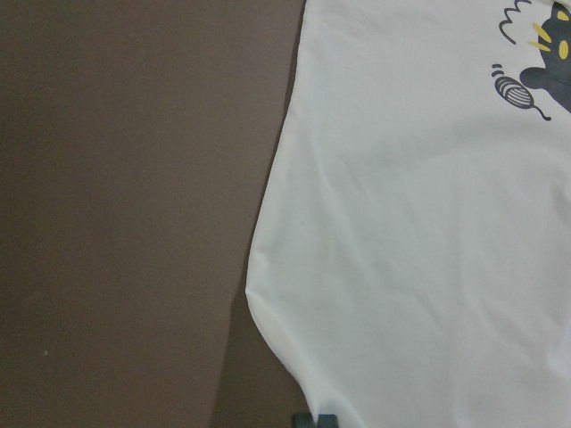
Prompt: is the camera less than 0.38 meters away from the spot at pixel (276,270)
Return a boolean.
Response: True

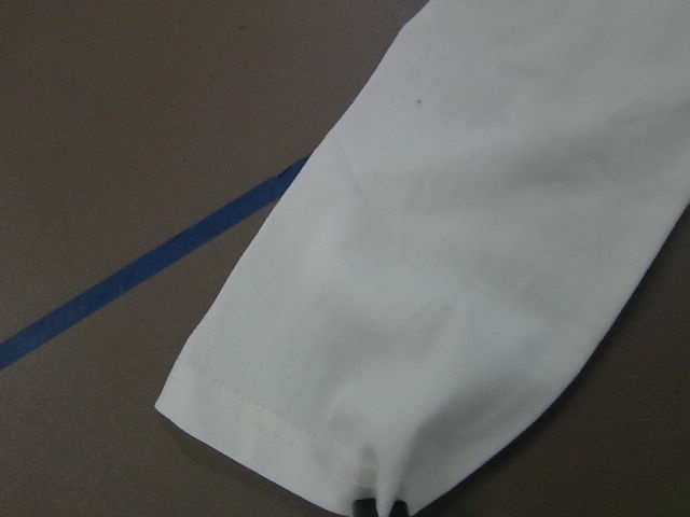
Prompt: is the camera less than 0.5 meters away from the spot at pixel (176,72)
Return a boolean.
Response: True

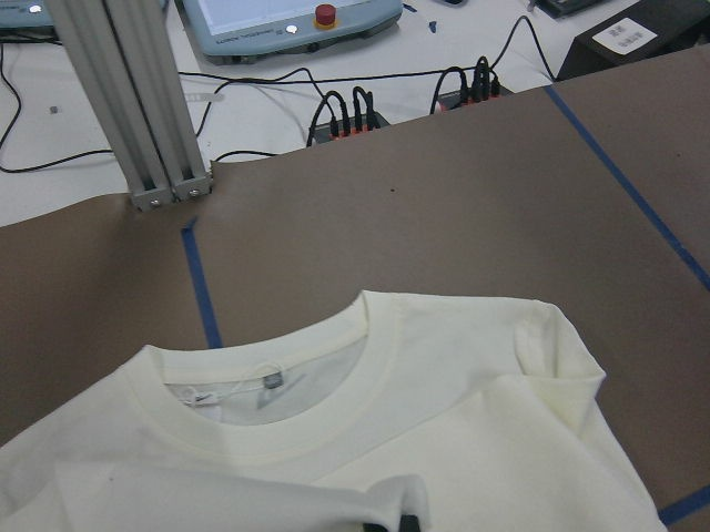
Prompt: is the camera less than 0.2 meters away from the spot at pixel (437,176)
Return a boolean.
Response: False

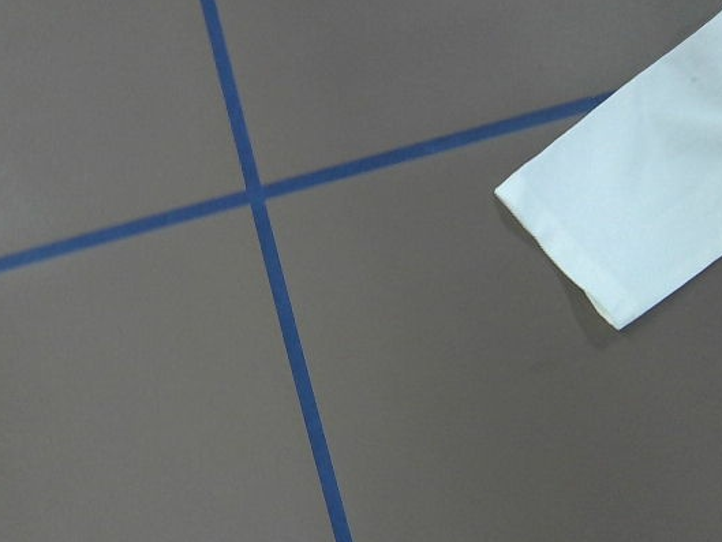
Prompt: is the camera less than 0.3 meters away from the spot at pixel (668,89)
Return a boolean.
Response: False

